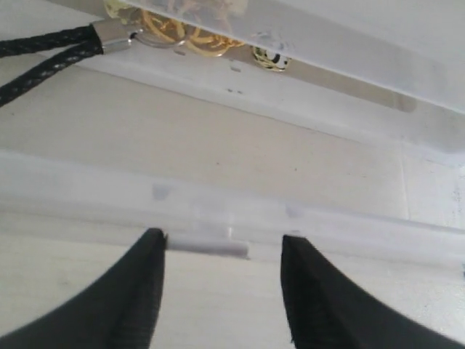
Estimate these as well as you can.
So is the dark braided strap at 57,64 left of the fingers, or right of them?
a) right
b) left
Answer:
b
what's the forward distance to the dark braided strap at 57,64 from the fingertips along the tool axis
a) 498mm
b) 246mm
c) 60mm
d) 122mm
Answer:
c
By how much, and which way, is the small white tab handle at 207,248 off to the side of the gripper?
Answer:
10mm to the left.
